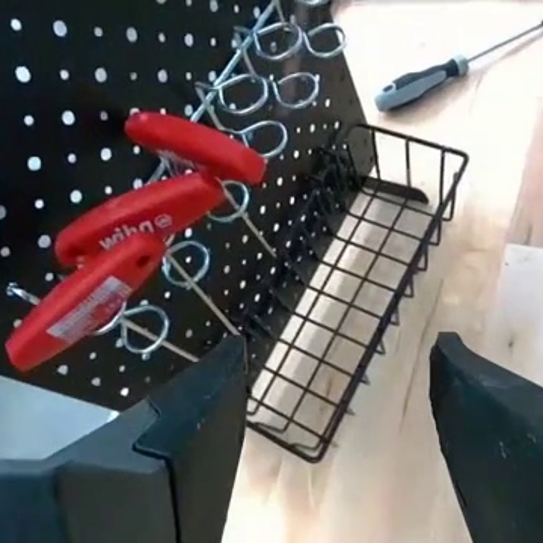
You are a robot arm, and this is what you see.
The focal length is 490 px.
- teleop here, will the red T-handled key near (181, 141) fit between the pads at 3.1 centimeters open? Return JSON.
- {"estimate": true}
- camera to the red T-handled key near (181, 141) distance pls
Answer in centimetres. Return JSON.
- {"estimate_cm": 20.5}
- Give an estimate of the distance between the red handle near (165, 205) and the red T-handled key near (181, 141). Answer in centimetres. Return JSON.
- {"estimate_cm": 2.9}
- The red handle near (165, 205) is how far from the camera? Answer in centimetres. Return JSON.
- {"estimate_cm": 19.9}
